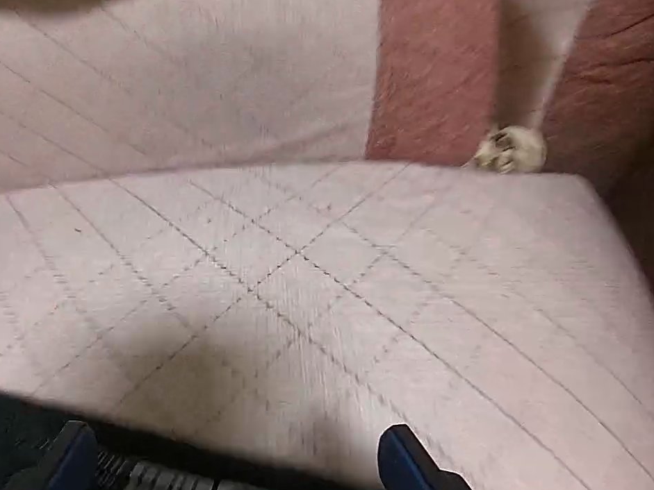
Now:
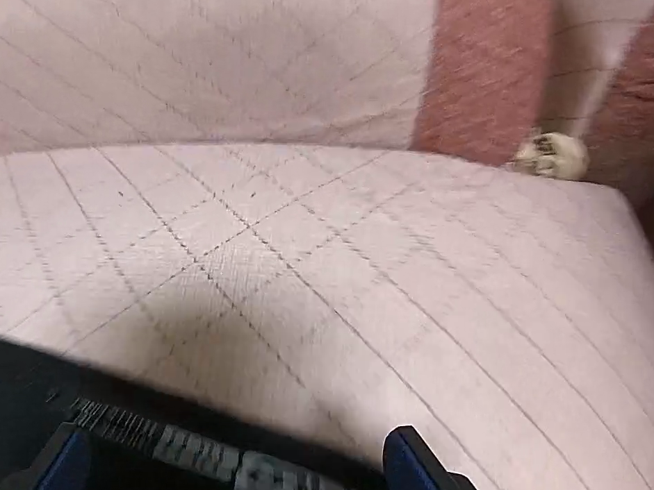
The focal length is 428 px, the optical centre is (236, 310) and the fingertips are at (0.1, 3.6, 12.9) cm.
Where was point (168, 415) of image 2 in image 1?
[141, 451]
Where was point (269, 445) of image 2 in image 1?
[242, 475]
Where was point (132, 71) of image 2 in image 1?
[82, 106]
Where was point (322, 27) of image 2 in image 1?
[266, 45]
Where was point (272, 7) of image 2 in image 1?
[215, 29]
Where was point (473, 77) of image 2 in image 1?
[424, 80]
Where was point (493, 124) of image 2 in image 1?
[448, 125]
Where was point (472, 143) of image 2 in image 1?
[429, 146]
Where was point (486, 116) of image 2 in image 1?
[441, 118]
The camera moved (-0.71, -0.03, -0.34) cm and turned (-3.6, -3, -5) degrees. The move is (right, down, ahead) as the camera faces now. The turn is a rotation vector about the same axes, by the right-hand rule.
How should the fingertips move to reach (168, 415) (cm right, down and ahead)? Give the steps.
Match in image 1: (141, 451)
Lens distortion: too large to triangulate
Depth ~ 16.1 cm
Right of the camera ~ -2.6 cm
Down from the camera ~ 4.1 cm
Offset = (right, down, depth) - fingertips = (-2.6, 4.1, 16.1) - (0.1, 3.6, 12.9) = (-2.7, 0.5, 3.2) cm
Would the fingertips close on that exact spot? no
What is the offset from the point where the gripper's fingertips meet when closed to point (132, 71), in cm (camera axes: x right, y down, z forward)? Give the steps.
Match in image 1: (82, 106)
Lens distortion: too large to triangulate
Depth ~ 24.6 cm
Right of the camera ~ -6.9 cm
Down from the camera ~ -15.9 cm
Offset = (right, down, depth) - fingertips = (-6.9, -15.9, 24.6) - (0.1, 3.6, 12.9) = (-7.0, -19.5, 11.7) cm
Would the fingertips close on that exact spot? no
